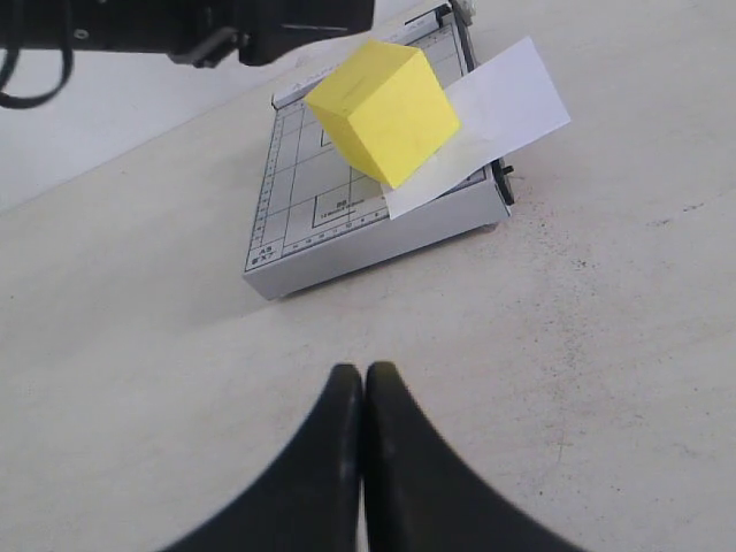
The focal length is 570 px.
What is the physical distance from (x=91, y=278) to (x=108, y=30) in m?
0.37

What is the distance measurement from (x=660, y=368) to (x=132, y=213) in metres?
0.55

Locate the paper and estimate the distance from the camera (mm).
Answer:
(506, 102), 352 mm

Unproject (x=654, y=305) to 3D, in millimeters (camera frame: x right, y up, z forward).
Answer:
(136, -26, 270)

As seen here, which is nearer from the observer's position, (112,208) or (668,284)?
(668,284)

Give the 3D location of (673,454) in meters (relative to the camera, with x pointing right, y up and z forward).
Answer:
(0.122, -0.081, 0.227)

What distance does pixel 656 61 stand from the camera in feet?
1.23

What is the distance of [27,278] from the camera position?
66.0 cm

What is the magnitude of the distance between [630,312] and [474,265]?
9.3 centimetres

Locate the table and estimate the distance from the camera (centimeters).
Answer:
[597, 345], 27.1 centimeters

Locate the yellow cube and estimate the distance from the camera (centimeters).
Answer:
(380, 109), 32.9 centimeters

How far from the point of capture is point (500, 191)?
0.33 m

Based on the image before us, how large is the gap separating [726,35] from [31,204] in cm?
84.8

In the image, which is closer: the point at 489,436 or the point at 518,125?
the point at 489,436

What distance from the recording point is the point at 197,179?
0.60 metres

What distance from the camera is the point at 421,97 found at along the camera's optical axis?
34.1 cm

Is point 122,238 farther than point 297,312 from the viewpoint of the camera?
Yes

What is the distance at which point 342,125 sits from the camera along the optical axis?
13.39 inches

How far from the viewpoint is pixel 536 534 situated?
63 mm

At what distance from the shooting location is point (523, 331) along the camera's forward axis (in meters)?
0.29
